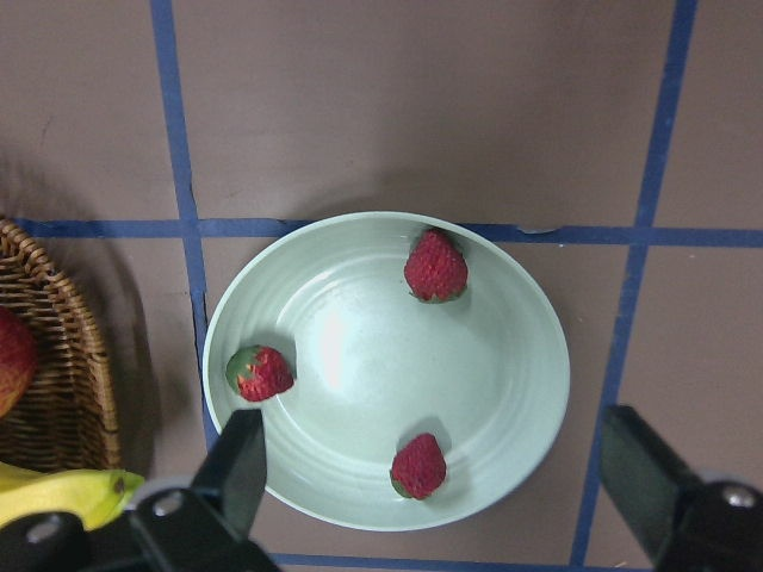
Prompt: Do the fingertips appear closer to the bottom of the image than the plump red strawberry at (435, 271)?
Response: Yes

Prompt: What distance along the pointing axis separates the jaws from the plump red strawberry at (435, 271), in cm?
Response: 11.7 cm

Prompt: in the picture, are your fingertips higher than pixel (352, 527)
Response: Yes

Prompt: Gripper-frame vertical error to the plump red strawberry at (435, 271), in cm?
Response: 2.2 cm up

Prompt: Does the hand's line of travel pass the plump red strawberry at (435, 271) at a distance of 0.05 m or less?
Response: Yes

